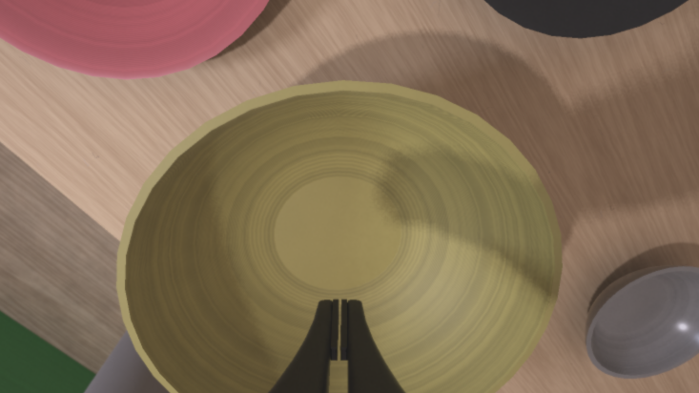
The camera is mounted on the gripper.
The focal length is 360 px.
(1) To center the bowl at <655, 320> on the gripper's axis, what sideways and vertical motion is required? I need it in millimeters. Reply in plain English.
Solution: Move 205 mm right and 69 mm down.
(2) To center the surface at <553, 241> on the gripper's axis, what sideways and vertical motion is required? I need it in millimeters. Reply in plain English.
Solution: Move 82 mm right and 24 mm up.
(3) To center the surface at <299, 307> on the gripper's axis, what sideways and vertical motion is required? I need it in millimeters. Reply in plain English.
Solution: Move 25 mm left and 46 mm down.
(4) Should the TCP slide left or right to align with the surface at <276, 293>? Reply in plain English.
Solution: Left, I think.
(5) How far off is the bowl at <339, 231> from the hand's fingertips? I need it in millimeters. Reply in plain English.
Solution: It measures 64 mm.
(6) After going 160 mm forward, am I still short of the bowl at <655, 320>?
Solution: Nope
